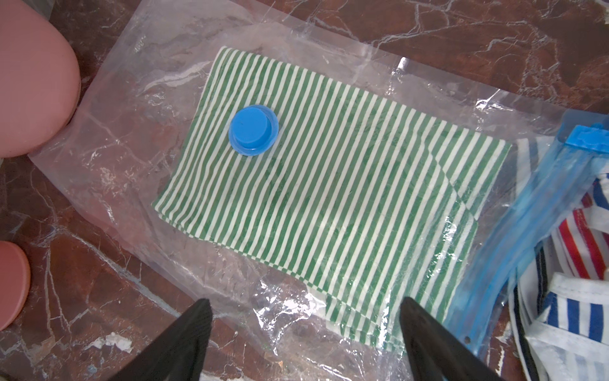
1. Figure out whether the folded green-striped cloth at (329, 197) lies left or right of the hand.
right
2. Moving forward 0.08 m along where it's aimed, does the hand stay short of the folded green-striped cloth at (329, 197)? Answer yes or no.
yes
